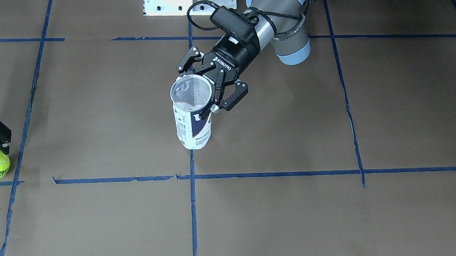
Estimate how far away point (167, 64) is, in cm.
95.9
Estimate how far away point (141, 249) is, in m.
0.77
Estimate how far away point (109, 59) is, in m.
0.96
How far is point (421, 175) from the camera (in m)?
0.86
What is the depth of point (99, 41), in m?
0.98
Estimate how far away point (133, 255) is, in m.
0.76
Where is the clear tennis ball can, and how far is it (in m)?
(191, 93), 0.739 m
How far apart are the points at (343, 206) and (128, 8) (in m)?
0.78
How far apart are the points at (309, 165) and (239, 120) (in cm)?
20.0
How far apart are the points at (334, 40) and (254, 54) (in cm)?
42.9
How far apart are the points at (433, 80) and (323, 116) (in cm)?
33.6
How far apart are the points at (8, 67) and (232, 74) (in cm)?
62.3
